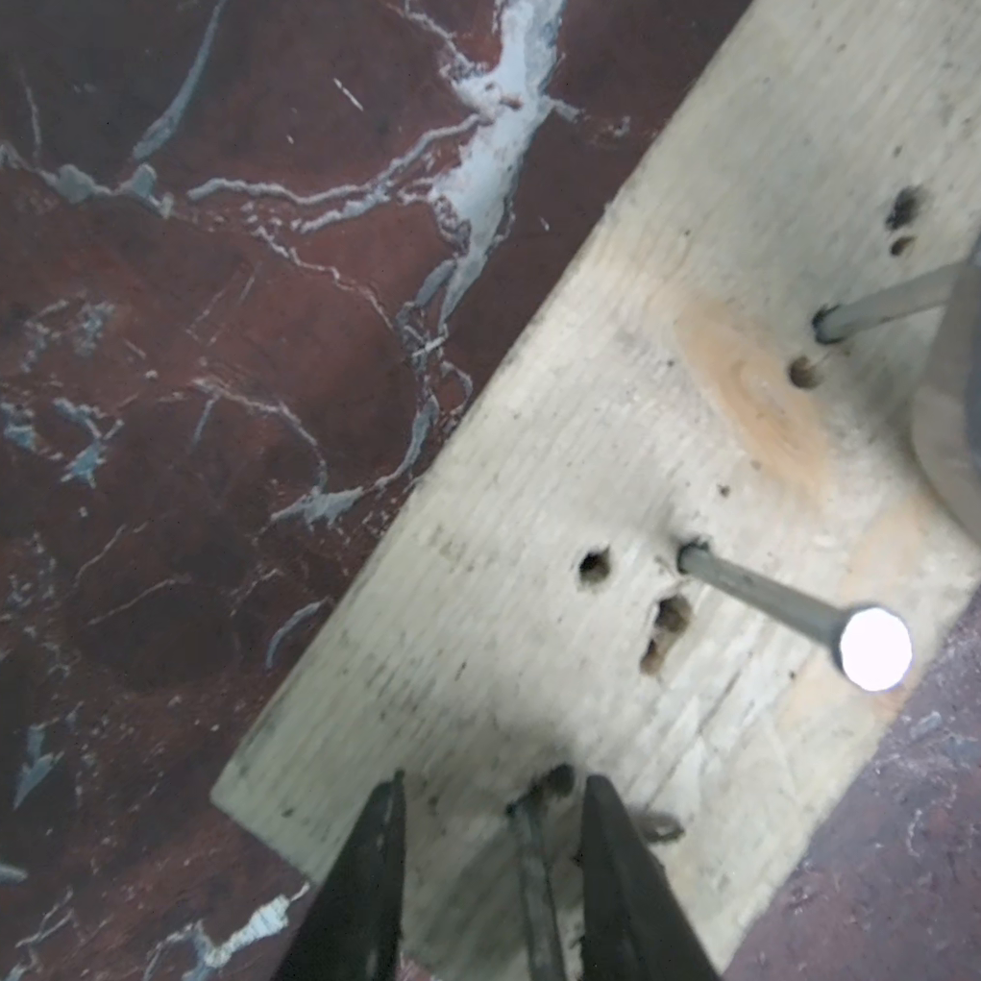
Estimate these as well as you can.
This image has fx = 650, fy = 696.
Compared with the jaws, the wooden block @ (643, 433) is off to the right.
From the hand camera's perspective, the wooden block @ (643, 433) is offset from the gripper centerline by 43 millimeters up.
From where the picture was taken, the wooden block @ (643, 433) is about 100 millimeters away.
